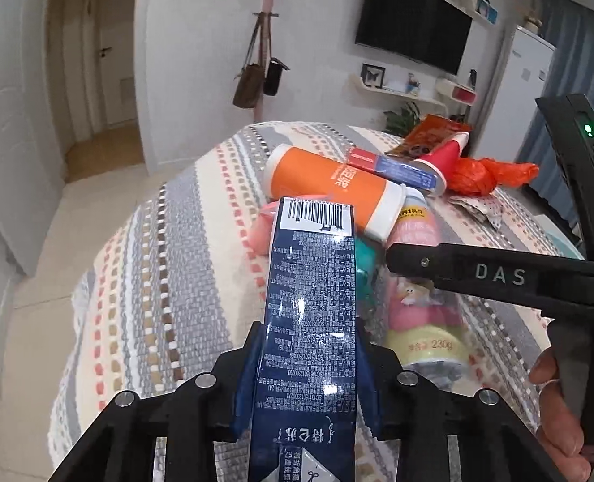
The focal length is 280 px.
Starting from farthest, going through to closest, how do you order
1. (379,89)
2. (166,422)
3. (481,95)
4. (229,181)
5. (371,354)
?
(481,95), (379,89), (229,181), (371,354), (166,422)

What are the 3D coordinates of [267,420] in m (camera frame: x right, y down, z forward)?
(-0.011, 0.060, 0.079)

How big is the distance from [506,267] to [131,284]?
228 mm

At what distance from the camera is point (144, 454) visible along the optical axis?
0.049 m

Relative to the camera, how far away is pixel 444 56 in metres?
1.667

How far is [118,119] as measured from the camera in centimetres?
238.7

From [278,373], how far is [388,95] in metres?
2.284

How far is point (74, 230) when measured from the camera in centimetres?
124.4

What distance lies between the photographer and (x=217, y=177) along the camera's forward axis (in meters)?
0.287

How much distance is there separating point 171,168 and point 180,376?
1.867m

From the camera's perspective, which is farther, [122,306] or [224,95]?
[224,95]

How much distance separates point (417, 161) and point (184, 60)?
1.609 meters

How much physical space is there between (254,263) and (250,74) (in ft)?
4.446

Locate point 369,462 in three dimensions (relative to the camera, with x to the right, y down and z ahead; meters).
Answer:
(0.039, 0.122, 0.112)

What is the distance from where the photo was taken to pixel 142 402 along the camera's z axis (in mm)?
65

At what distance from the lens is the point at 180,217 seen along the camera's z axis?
0.237 meters

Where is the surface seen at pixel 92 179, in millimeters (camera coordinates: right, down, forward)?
(-1541, -494, 1631)

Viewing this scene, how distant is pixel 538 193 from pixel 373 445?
3319 mm

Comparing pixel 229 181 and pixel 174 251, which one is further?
pixel 229 181

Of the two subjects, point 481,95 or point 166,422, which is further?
point 481,95

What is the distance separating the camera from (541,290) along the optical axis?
0.228 ft

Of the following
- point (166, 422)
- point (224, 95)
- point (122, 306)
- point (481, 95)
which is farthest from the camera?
point (481, 95)

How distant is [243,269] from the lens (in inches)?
8.11
